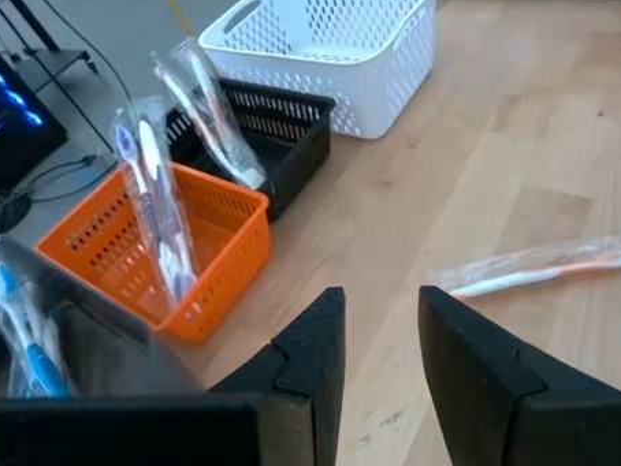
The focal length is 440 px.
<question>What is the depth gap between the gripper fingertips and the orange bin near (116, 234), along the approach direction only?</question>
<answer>9.4 in.</answer>
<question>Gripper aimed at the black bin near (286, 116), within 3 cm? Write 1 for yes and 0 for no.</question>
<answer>0</answer>
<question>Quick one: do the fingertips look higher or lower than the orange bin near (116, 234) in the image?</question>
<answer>The fingertips are lower in the image.</answer>
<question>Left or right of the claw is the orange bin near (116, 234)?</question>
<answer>Left, that's it.</answer>
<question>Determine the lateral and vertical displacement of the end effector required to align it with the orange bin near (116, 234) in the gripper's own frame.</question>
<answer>It's 7.5 in to the left and 3.0 in down in the gripper's frame.</answer>
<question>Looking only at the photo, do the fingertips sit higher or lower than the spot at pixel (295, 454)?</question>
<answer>The fingertips are higher in the photo.</answer>
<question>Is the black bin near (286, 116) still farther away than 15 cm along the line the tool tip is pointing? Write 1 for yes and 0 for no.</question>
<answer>1</answer>
